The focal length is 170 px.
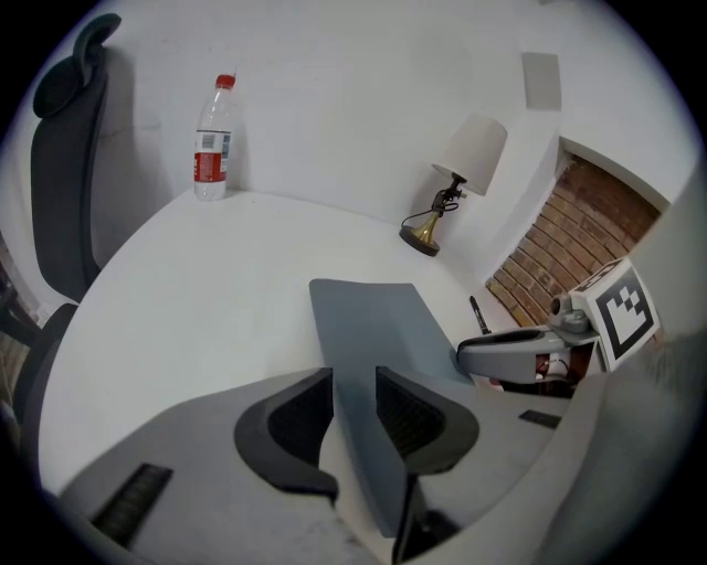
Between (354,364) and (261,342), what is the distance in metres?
0.08

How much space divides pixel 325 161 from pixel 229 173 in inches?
9.12

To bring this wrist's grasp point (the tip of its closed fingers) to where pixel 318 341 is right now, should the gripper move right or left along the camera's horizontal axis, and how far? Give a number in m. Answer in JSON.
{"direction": "left", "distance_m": 0.039}

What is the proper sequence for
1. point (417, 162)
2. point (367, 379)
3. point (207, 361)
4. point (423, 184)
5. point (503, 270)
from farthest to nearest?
point (503, 270) → point (423, 184) → point (417, 162) → point (367, 379) → point (207, 361)

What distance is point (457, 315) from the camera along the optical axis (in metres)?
0.26

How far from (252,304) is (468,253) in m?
0.74

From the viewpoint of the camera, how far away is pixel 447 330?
22.3cm

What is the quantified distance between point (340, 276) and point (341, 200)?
12.04 inches

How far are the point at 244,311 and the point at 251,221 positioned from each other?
0.18 m

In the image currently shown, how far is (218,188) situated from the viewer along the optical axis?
23.9 centimetres

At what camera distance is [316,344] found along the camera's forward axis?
0.14 metres

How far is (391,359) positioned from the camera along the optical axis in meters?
0.14

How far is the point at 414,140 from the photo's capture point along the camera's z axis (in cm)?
35.8

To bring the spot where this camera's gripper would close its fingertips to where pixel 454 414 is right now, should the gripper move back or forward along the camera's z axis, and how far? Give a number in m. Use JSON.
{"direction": "back", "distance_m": 0.064}

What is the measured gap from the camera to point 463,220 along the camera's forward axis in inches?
23.43

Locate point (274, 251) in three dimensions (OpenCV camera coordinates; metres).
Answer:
(-0.107, -0.042, 0.208)

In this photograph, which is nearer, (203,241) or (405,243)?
(203,241)

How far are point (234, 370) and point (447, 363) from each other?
19.4cm

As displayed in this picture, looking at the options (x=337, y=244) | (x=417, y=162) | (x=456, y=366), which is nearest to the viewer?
(x=456, y=366)

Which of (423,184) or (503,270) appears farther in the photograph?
(503,270)

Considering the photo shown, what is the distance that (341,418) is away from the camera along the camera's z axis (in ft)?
0.32

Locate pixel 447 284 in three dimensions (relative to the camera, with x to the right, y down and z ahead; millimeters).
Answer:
(210, 5, 346)

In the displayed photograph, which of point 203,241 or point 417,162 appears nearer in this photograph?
point 203,241

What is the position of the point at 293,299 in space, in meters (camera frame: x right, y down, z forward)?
(-0.063, 0.018, 0.164)

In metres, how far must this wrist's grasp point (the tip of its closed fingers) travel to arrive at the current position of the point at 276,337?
0.08

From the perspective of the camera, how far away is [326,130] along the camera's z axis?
0.986ft

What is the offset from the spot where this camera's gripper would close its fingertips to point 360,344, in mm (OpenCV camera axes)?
(-2, 5, 38)
